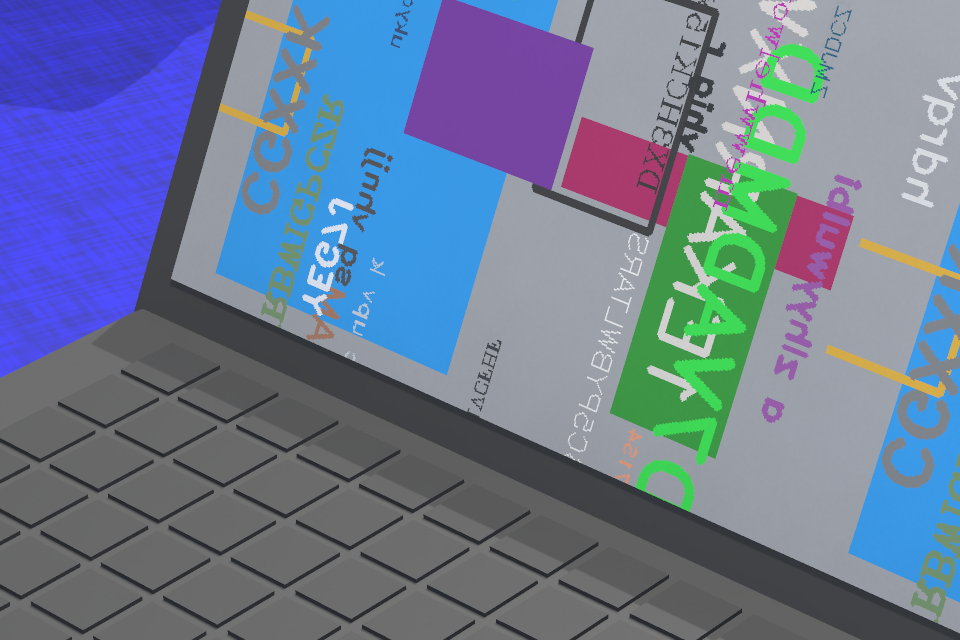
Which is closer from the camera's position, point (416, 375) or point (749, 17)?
point (749, 17)

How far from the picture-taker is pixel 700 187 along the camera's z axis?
0.682m

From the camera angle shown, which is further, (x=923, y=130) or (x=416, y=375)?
(x=416, y=375)

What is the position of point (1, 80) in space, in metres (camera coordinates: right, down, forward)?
(-0.134, -0.067, 0.923)

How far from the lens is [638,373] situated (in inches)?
27.13

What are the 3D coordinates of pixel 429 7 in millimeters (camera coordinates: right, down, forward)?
(-11, -69, 730)

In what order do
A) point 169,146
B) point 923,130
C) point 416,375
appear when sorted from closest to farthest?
point 923,130 < point 416,375 < point 169,146

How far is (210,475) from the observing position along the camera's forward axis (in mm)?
710

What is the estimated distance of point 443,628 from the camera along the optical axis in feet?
2.157

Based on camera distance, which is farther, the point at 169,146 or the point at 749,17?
the point at 169,146

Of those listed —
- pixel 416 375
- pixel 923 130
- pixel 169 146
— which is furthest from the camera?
pixel 169 146

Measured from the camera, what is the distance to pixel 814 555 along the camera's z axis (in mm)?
660

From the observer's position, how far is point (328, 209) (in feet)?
2.442

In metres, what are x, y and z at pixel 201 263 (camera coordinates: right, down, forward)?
(-0.065, -0.013, 0.767)

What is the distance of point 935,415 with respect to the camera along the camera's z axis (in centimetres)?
64.5

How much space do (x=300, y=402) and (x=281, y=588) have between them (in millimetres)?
75

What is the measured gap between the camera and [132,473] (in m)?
0.713

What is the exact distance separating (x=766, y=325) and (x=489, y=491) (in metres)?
0.074

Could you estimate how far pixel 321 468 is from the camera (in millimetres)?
714

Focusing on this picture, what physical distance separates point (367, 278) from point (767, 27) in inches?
4.56

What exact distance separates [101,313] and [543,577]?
174 mm

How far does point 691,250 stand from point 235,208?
12.8cm

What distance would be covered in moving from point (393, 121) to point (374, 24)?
0.91 inches
